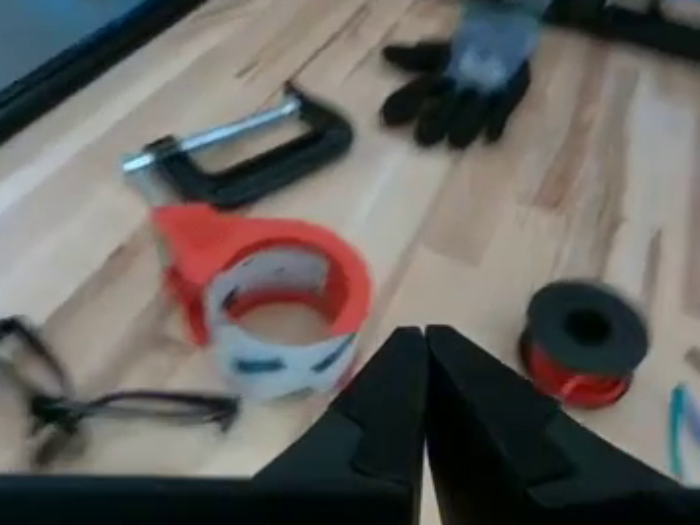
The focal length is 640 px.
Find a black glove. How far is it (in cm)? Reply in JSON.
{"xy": [459, 111], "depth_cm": 52.8}
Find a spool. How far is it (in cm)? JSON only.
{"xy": [583, 341], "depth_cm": 35.4}
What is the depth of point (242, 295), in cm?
38.4
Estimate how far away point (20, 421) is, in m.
0.33
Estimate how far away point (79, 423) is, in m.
0.33
